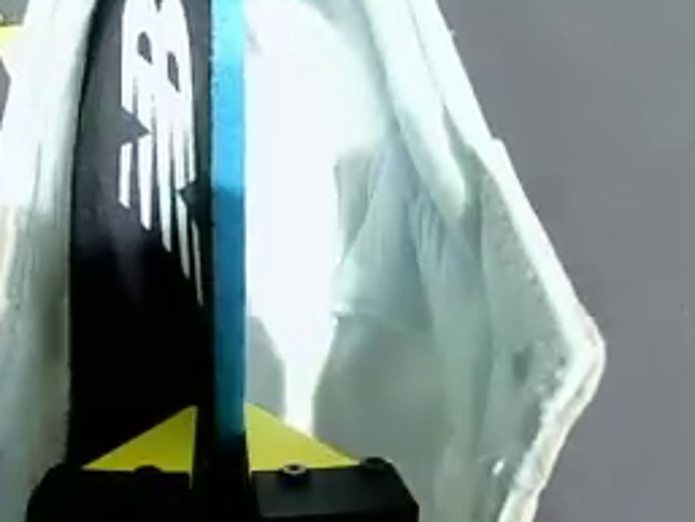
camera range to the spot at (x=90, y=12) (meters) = 0.093
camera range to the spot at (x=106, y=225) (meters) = 0.103
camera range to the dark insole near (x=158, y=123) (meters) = 0.098
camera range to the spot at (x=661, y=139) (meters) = 0.218
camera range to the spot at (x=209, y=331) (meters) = 0.101
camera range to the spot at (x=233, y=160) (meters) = 0.098
